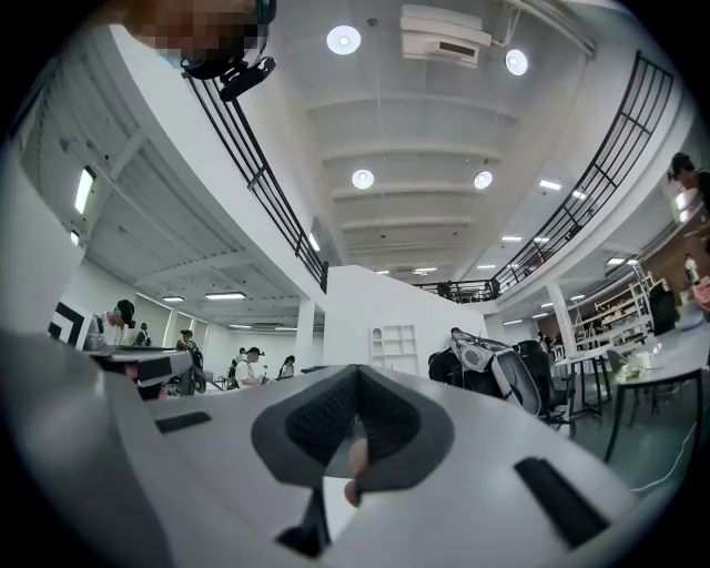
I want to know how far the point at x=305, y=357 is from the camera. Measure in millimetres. ~3065 millimetres.
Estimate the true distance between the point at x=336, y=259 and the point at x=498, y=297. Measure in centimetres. ~683.0 centimetres.
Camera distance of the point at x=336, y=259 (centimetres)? ~719.2 centimetres.
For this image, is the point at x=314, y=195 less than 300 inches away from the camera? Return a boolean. True
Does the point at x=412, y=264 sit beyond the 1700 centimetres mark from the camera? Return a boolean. False
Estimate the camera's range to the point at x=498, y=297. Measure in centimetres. ~540.4 centimetres.
